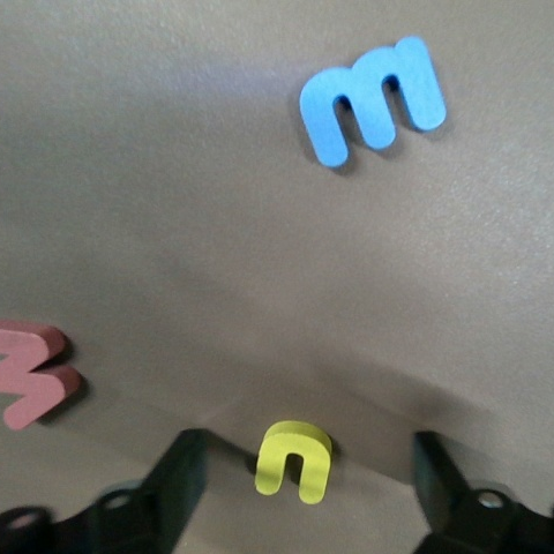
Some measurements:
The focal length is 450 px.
(1) What lateral correction lines the TCP up with the small blue letter seen at (406, 62), in centimetres? Use signs: + is right.
Solution: 2.8
(2) What's the z-distance of the small blue letter seen at (406, 62) from the camera, in centimetres?
Solution: 11.6
(3) how far is the small blue letter seen at (406, 62) off the gripper line vertically in the hand cam
I need it in centimetres. Use signs: + is down.
Solution: -12.1
